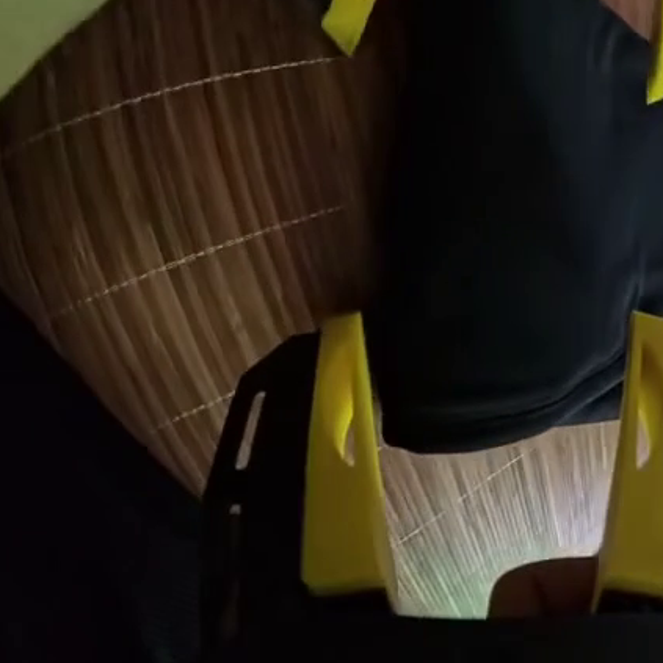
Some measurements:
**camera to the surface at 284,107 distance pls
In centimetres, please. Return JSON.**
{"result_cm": 19.5}

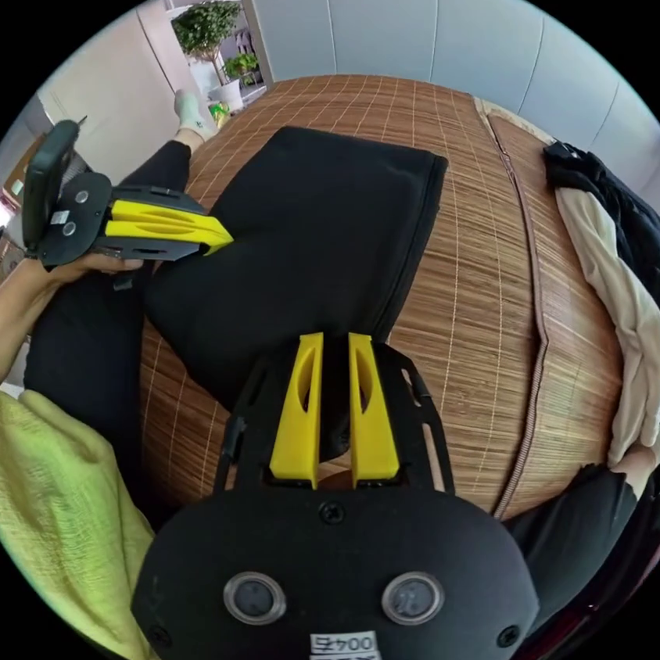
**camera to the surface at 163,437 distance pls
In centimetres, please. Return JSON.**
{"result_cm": 23.6}

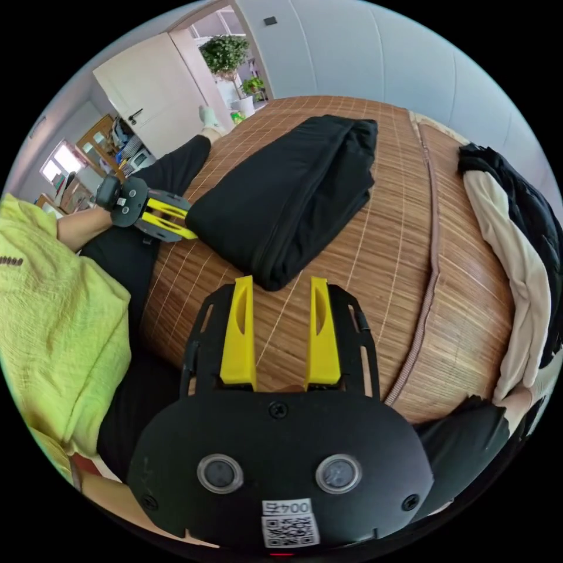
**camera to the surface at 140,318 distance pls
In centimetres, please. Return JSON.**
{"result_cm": 30.7}

